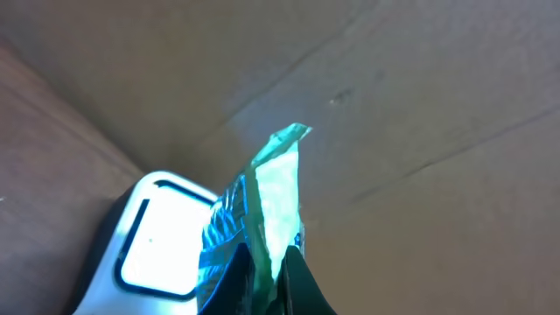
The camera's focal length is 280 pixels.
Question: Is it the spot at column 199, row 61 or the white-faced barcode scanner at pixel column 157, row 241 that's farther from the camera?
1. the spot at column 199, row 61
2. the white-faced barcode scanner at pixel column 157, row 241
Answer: 1. the spot at column 199, row 61

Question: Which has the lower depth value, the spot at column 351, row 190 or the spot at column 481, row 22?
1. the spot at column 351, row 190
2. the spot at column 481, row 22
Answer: 2. the spot at column 481, row 22

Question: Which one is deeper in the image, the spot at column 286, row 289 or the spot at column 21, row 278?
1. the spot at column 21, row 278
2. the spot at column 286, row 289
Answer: 1. the spot at column 21, row 278

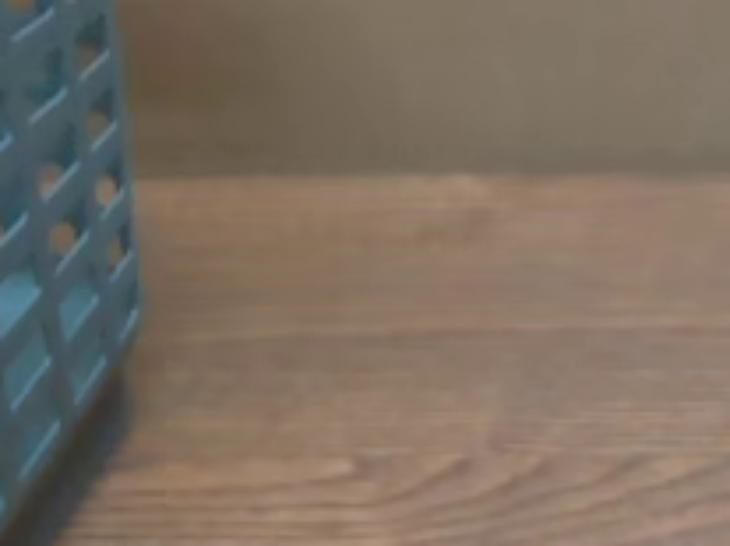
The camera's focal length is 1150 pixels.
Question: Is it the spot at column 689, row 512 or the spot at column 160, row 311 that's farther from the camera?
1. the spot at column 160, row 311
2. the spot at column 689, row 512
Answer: 1. the spot at column 160, row 311

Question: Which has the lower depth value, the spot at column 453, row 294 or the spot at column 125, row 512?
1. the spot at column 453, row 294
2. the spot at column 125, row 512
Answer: 2. the spot at column 125, row 512

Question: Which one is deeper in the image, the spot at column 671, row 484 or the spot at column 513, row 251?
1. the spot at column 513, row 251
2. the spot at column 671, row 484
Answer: 1. the spot at column 513, row 251

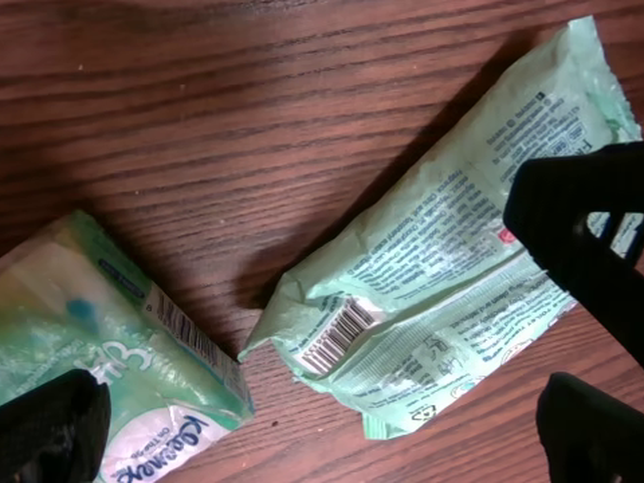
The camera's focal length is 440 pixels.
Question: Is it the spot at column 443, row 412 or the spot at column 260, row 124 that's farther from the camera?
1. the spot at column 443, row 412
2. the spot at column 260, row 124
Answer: 1. the spot at column 443, row 412

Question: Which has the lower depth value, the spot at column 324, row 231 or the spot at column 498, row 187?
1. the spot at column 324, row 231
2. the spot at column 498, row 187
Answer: 2. the spot at column 498, row 187

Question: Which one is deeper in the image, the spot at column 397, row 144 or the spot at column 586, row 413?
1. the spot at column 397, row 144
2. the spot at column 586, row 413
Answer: 1. the spot at column 397, row 144

